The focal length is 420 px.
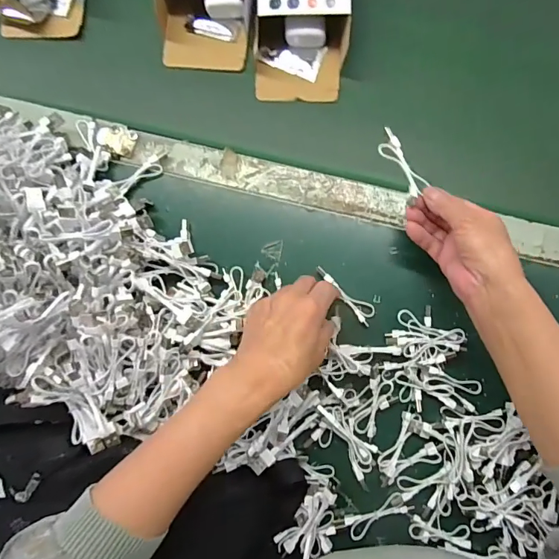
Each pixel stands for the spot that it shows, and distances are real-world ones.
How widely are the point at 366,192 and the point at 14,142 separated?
0.355 m

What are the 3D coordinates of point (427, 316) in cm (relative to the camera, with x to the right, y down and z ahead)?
(15.4, 3.9, 40.8)

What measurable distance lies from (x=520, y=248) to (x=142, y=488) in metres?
0.417

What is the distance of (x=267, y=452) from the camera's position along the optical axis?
15.51 inches

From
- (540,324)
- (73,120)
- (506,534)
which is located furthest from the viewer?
(73,120)

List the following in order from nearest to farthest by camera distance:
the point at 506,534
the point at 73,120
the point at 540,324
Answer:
the point at 540,324, the point at 506,534, the point at 73,120

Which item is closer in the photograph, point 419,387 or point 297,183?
point 419,387

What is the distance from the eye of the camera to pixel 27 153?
1.536 ft

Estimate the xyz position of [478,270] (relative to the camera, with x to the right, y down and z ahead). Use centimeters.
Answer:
(16.3, -0.7, 31.8)

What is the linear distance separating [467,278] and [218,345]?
0.251 metres

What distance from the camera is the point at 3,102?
0.536 m

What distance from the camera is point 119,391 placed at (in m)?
0.423

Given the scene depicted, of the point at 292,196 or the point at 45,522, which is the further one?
the point at 292,196

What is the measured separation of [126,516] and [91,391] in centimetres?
13.4

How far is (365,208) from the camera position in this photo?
452mm

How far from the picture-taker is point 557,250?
1.334ft

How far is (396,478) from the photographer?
15.44 inches

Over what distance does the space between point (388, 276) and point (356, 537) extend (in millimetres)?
264

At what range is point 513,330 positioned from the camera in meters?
0.303

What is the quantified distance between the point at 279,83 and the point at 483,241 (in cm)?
30.7

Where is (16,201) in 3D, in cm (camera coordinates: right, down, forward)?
(-24.1, -7.2, 44.6)

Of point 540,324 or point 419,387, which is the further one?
point 419,387

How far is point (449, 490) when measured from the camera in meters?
0.376
